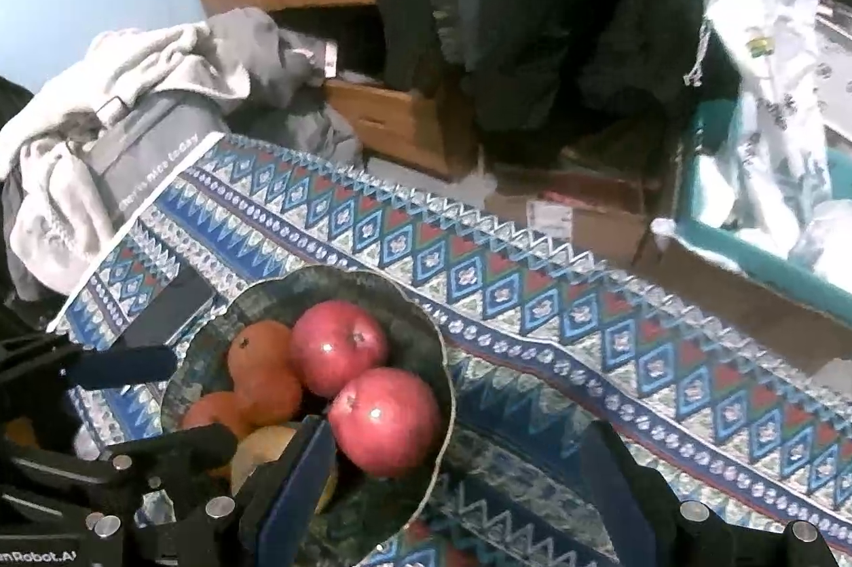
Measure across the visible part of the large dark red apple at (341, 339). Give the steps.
Real size: about 6.4 cm
Edge pixels: (296, 369), (373, 318)
Size in the image = sqrt((373 - 296)^2 + (369 - 318)^2) = 92 px
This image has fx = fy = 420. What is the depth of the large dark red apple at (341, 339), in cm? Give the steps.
Depth = focal length * real size / size in the image = 420 * 6.4 / 92 = 29.2 cm
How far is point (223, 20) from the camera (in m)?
0.594
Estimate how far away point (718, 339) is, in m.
0.273
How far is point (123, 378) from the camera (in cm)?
15.1
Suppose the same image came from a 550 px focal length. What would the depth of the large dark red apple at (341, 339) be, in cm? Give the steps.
Depth = focal length * real size / size in the image = 550 * 6.4 / 92 = 38.3 cm
